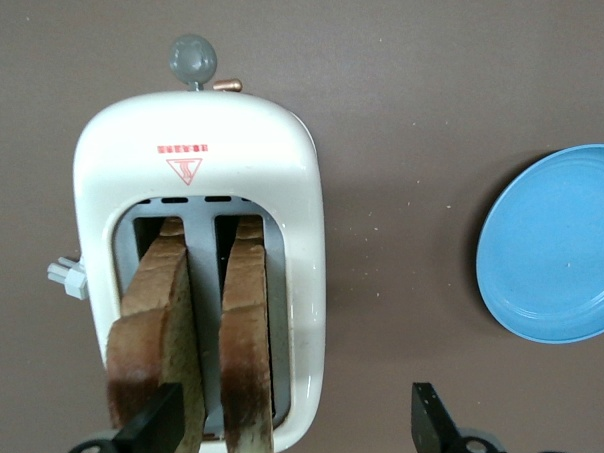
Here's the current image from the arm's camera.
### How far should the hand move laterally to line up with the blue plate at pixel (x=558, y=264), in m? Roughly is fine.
0.25 m to the right

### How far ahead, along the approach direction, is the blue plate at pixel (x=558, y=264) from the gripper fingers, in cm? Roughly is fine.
23 cm

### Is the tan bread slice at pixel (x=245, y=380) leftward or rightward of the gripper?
left

